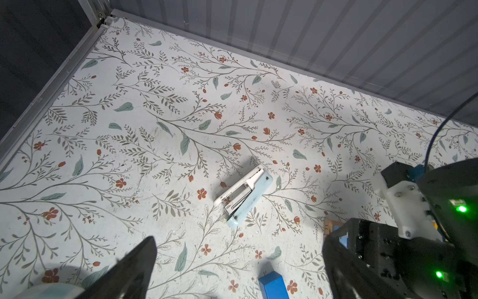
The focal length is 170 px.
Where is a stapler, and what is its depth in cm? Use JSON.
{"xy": [241, 196], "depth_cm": 27.0}
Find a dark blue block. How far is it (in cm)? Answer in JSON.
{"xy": [271, 282], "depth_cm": 23.3}
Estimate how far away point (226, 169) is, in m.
0.309
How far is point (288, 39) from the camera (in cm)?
41.4
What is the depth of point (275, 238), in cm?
28.3
